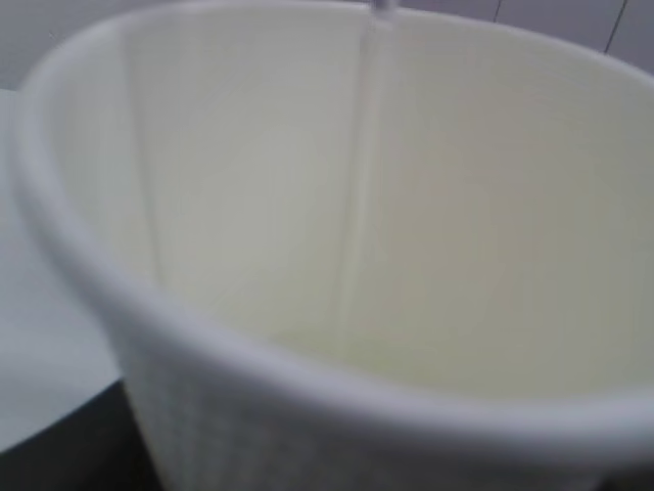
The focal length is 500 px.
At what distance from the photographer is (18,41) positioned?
1.871 feet

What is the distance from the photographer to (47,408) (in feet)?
0.69

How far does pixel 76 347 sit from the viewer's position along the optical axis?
0.24m

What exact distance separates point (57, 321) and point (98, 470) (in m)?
0.20

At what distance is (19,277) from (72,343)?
0.06 m

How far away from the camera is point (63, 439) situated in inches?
2.89

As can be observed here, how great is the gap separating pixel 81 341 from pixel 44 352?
16mm

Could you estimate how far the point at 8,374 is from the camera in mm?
222

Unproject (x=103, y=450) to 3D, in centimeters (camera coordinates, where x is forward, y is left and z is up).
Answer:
(7.8, 3.4, -3.4)

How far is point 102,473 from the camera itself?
0.08 metres

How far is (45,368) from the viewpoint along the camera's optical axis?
0.23 metres

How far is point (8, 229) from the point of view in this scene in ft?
1.00

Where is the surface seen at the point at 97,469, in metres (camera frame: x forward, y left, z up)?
(0.076, 0.034, -0.036)

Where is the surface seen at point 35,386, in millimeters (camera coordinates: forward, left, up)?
(219, 126, -68)

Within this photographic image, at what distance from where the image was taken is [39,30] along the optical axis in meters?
0.56

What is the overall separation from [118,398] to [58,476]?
20 millimetres
